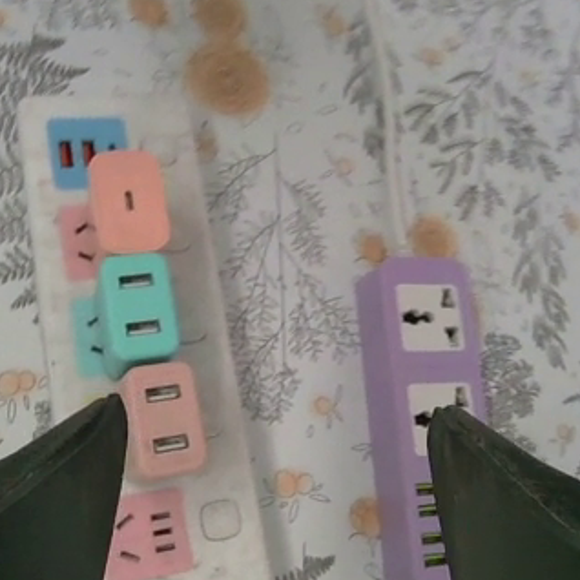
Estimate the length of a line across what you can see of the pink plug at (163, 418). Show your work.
True size ≈ 4.0 cm
Edge pixels: (158, 364), (169, 476)
Apparent size = √((169 − 158)² + (476 − 364)²) = 113 px
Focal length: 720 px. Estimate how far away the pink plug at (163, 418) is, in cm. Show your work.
Distance from the camera = focal length × true size ÷ apparent size = 720 × 4.0 ÷ 113 = 25.5 cm
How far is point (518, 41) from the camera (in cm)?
45.7
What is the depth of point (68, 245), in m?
0.306
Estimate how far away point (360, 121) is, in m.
0.404
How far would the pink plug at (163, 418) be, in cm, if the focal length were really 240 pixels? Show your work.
Distance from the camera = focal length × true size ÷ apparent size = 240 × 4.0 ÷ 113 = 8.5 cm
